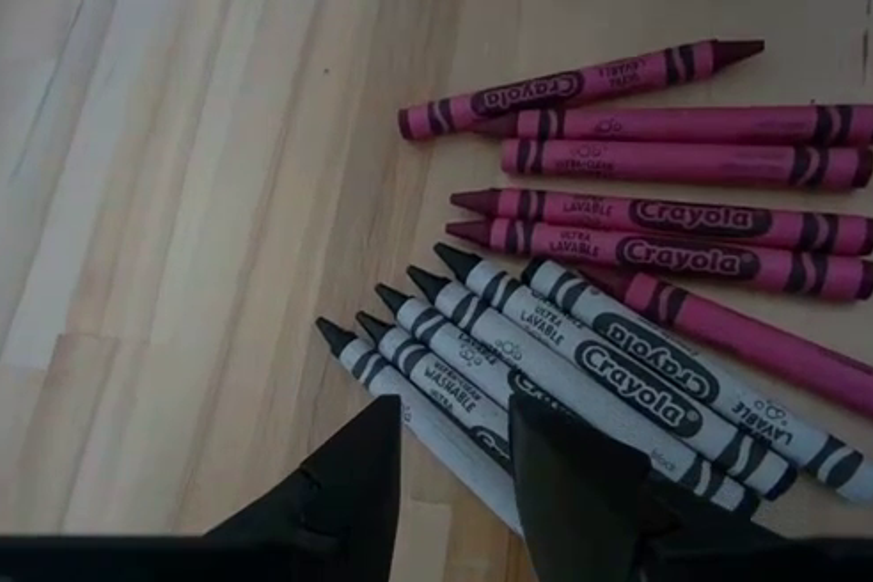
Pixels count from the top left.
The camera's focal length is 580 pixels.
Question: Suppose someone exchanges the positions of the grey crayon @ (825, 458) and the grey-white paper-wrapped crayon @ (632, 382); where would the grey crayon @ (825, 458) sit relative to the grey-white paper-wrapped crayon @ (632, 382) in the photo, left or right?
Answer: Left

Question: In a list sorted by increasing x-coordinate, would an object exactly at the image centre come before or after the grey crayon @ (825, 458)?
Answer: Before

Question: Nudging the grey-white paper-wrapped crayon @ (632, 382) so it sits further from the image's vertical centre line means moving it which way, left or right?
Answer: Right

